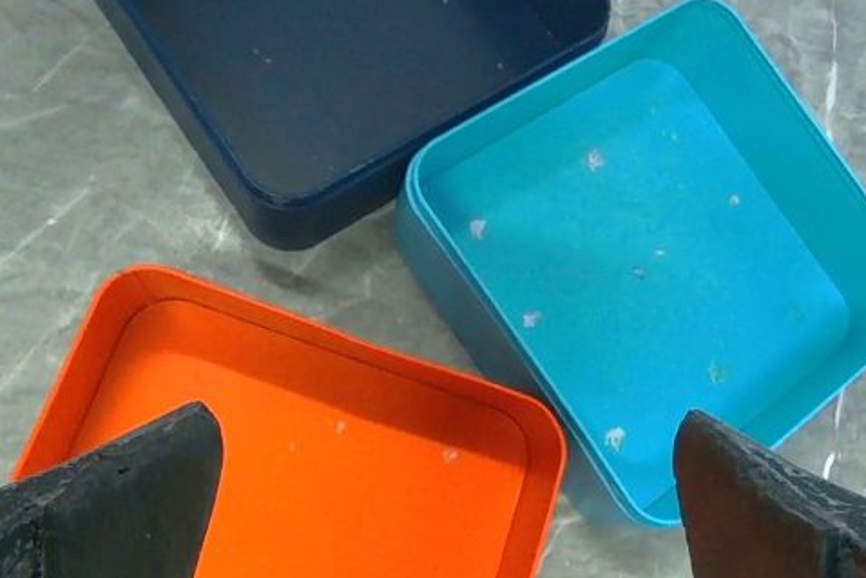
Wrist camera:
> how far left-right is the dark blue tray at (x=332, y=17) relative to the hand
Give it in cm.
That's 6.6 cm to the left.
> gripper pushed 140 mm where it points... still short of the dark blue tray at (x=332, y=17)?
Yes.
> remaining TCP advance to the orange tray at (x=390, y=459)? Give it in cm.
That'd be 9.0 cm.
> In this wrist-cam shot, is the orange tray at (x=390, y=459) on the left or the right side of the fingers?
Looks like left.
